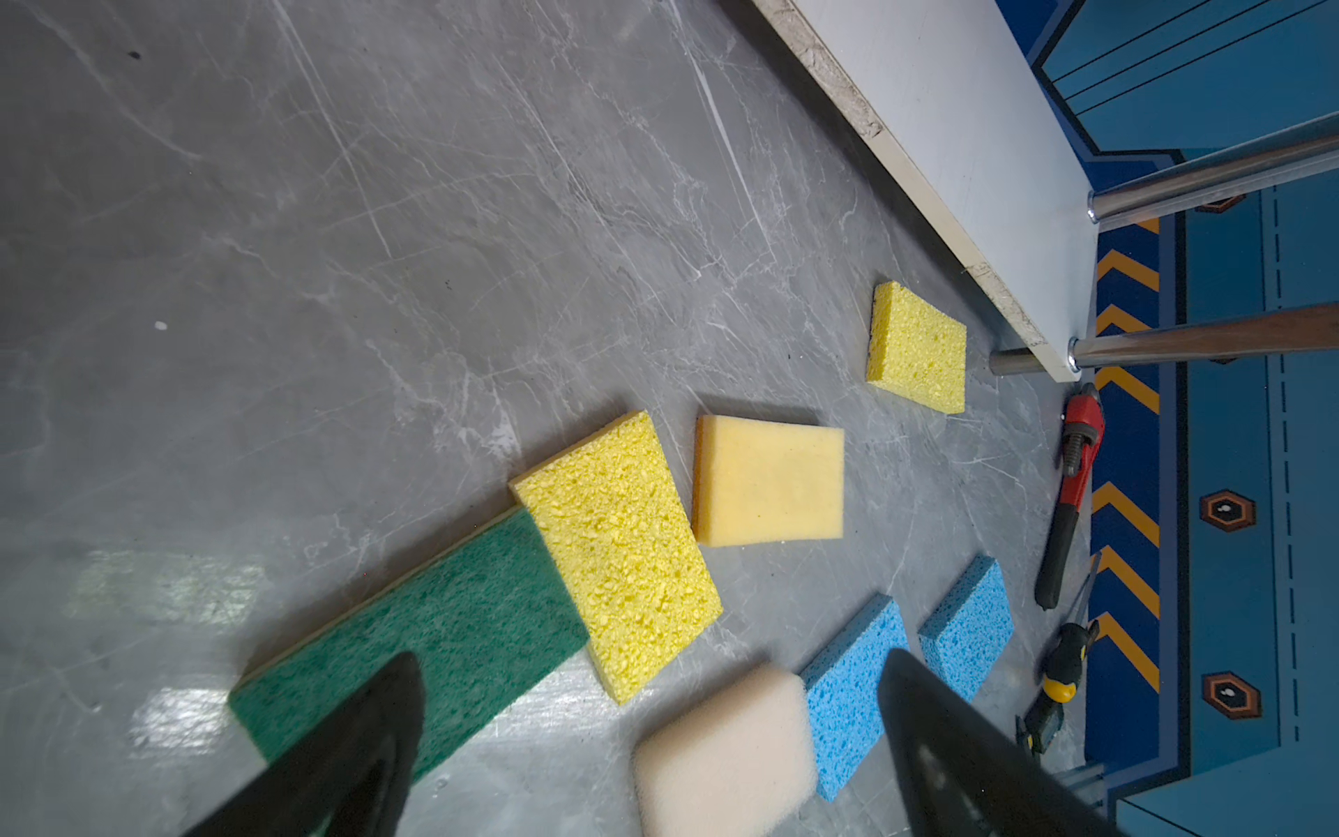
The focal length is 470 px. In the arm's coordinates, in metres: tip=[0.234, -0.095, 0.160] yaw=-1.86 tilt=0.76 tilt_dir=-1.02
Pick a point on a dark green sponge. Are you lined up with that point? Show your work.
Dark green sponge: pixel (433, 637)
Spot straight below the gripper: (497, 556)
Offset right in the image ≈ -0.024 m
Offset up in the image ≈ -0.027 m
Image right, in the arm's axes = (cos(yaw), sin(yaw)) = (cos(-1.86), sin(-1.86)) = (-0.285, -0.958)
Image up, in the arm's axes = (-sin(yaw), cos(yaw)) = (0.958, -0.285)
Move = offset right * image right + offset up * image up = -0.024 * (-0.285, -0.958) + (-0.027) * (0.958, -0.285) = (-0.019, 0.031) m
New position = tip + move = (0.234, -0.095) + (-0.019, 0.031) = (0.215, -0.064) m
Distance to move = sqrt((-0.019)^2 + 0.031^2) = 0.036 m
Lined up (within 0.02 m)? 0.036 >= 0.02, so no
